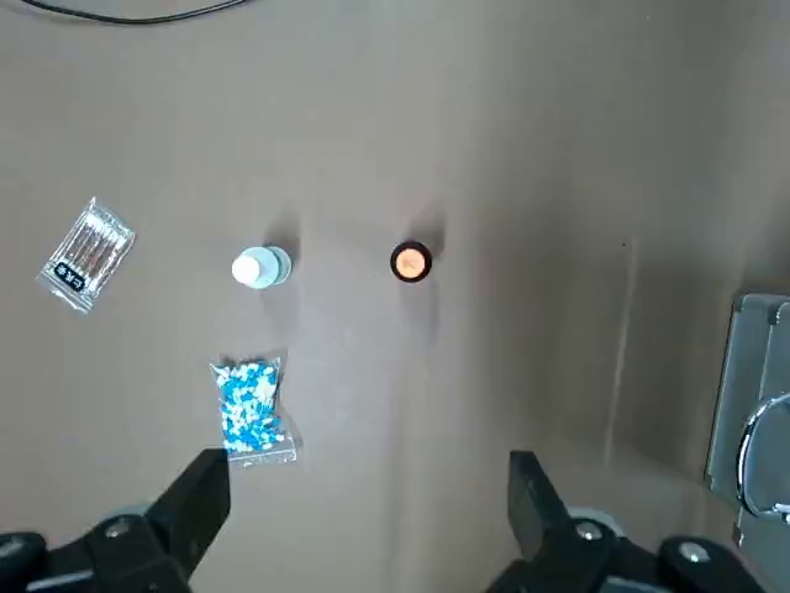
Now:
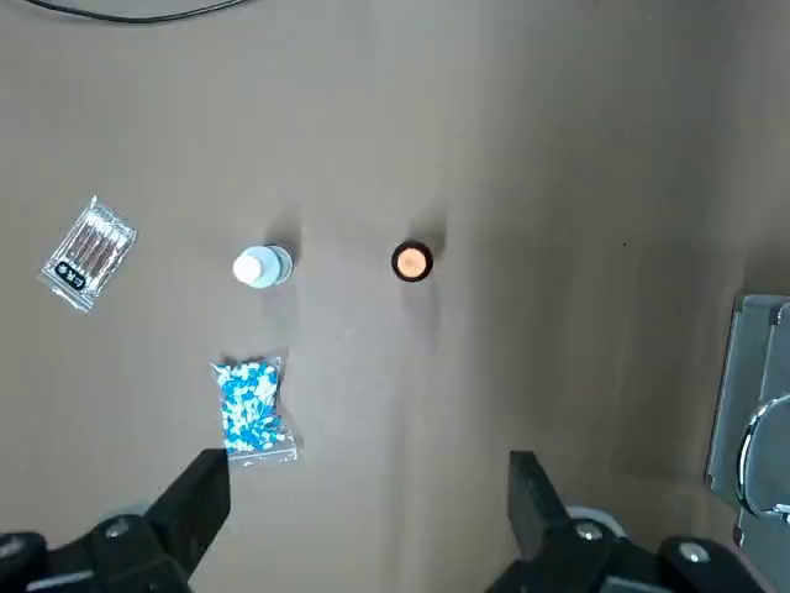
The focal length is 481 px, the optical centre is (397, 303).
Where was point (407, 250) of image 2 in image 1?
[406, 250]
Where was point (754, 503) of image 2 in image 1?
[753, 502]
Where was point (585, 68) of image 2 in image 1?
[584, 68]
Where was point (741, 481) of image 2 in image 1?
[740, 480]
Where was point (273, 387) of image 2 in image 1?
[272, 387]
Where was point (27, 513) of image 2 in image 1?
[27, 514]
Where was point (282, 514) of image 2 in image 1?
[281, 515]
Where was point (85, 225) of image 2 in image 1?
[84, 226]
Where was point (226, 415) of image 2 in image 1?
[225, 416]
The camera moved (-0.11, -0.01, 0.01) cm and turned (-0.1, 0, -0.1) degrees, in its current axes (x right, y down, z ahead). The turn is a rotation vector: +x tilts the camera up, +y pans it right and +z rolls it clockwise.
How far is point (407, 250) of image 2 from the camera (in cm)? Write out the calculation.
In image 1: (406, 250)
Lens distortion: small
With the camera's turn undone = (406, 250) rotated by (0.1, 0, 0.1) degrees = (406, 249)
Shift in x = 406 - 407 = -1 px, too small to triangulate
Estimated depth ~ 48.6 cm
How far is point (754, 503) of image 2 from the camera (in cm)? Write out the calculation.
In image 1: (753, 502)
Lens distortion: small
With the camera's turn undone = (753, 502) rotated by (0.1, 0, 0.1) degrees = (752, 502)
Shift in x = 752 - 754 = -2 px, too small to triangulate
Estimated depth ~ 41.2 cm
